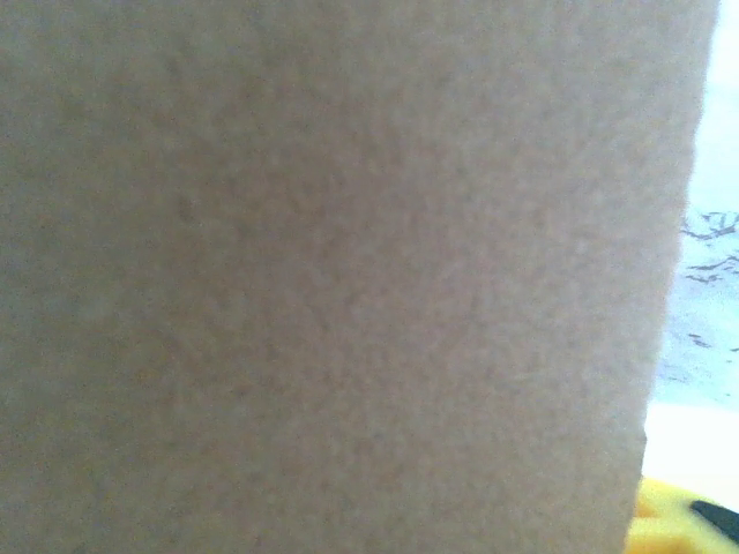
Need depth of the point at (691,334) from the camera. [cm]
~11.4 centimeters.
Need depth of the point at (730,356) from the camera. [cm]
~10.8 centimeters.
Need depth of the point at (689,409) from the camera. [cm]
~12.0 centimeters.
